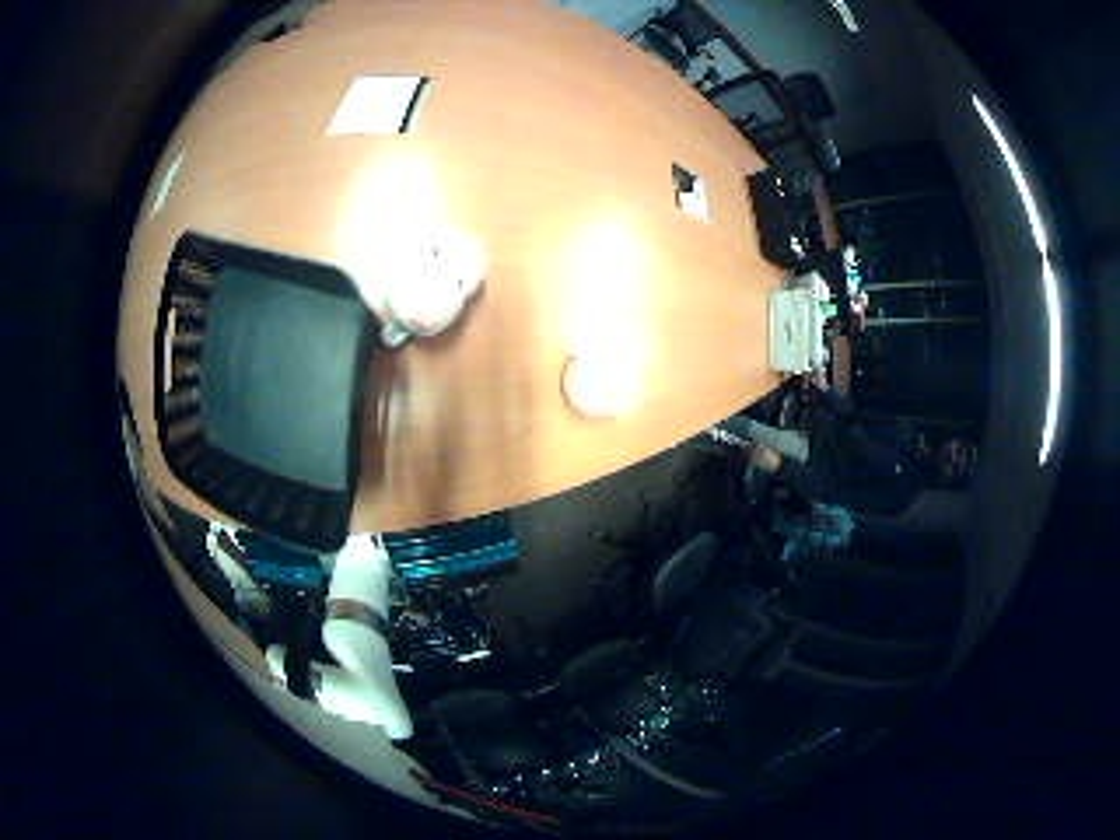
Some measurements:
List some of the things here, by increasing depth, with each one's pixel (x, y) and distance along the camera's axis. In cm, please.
1. white round object: [432, 278]; 25.9 cm
2. white round object: [600, 386]; 37.0 cm
3. small white card: [694, 201]; 67.7 cm

